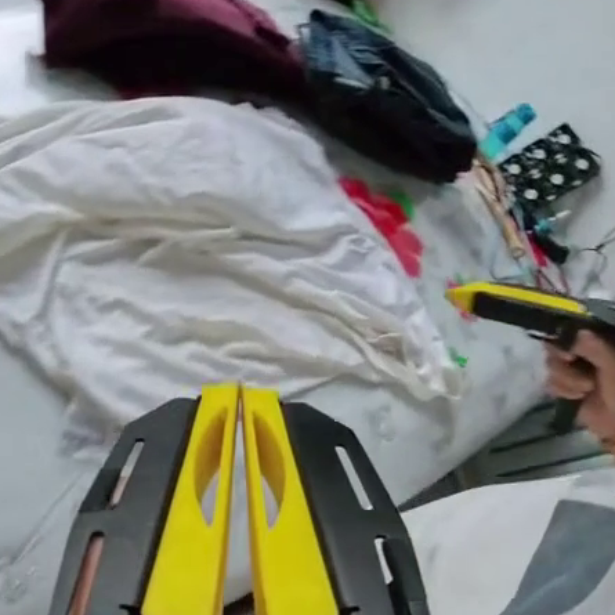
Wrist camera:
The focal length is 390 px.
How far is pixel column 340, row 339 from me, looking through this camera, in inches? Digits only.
20.6

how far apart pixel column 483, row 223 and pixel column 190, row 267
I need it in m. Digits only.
0.930

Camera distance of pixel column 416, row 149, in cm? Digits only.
87.2

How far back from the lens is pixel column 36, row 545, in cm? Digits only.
22.3

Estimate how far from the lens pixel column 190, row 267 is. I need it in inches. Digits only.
17.9

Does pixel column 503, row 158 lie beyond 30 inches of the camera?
yes

